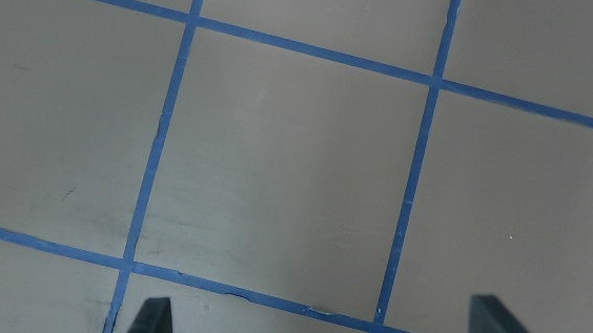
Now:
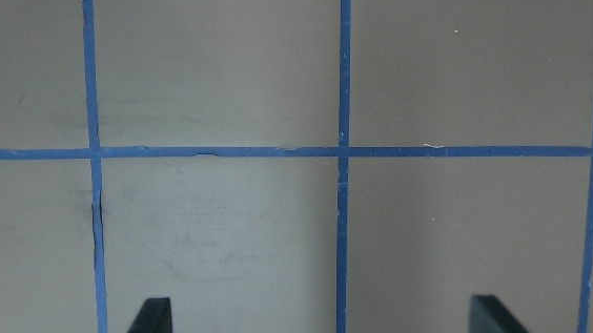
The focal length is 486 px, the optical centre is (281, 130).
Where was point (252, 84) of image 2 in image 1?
[303, 237]
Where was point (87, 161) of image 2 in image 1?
[116, 271]
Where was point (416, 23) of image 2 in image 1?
[475, 220]
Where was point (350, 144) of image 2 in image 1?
[385, 323]
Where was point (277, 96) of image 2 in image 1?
[324, 255]
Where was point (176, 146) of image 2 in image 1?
[209, 280]
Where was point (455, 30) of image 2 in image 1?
[511, 237]
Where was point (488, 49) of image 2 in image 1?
[538, 263]
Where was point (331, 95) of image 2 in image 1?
[378, 268]
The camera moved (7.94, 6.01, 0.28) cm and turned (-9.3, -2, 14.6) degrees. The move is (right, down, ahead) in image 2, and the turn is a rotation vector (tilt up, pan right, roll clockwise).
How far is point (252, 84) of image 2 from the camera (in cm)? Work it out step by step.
Same point in image 1: (303, 237)
Lens distortion: small
With the camera's turn undone = (303, 237) rotated by (9.3, 2, -14.6) degrees = (335, 147)
Disparity in x = 335 - 252 = 83 px
Pixels from centre = 335 - 281 = 54 px
Depth = (focal length * move right - pixels from centre * move ahead) / disparity = (486 * 7.94 - 54 * 0.28) / 83 = (3858.84 - 15.12) / 83 = 3843.72 / 83 = 46.3 cm
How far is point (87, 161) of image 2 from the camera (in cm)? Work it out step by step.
Same point in image 1: (116, 271)
Lens distortion: small
With the camera's turn undone = (116, 271) rotated by (9.3, 2, -14.6) degrees = (170, 221)
Disparity in x = 170 - 87 = 83 px
Pixels from centre = 170 - 281 = -111 px
Depth = (focal length * move right - pixels from centre * move ahead) / disparity = (486 * 7.94 - (-111) * 0.28) / 83 = (3858.84 - (-31.08)) / 83 = 3889.92 / 83 = 46.9 cm
